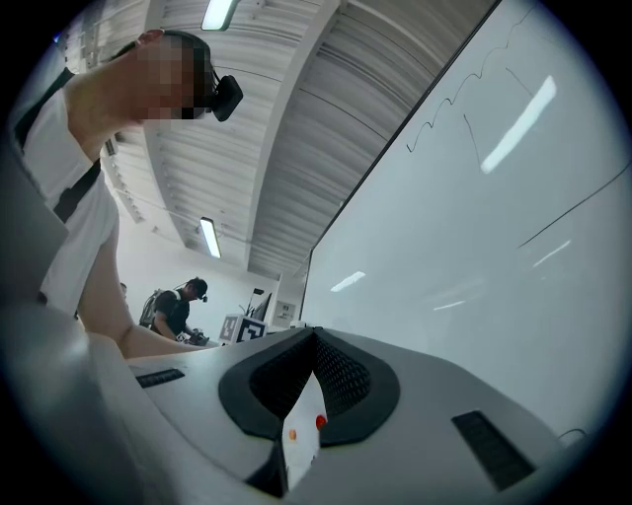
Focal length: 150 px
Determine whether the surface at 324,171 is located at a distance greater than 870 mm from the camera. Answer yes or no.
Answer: yes
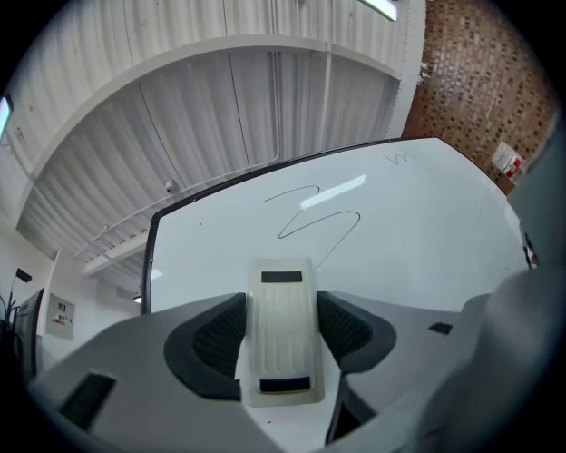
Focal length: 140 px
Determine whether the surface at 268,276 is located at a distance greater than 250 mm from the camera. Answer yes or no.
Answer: no
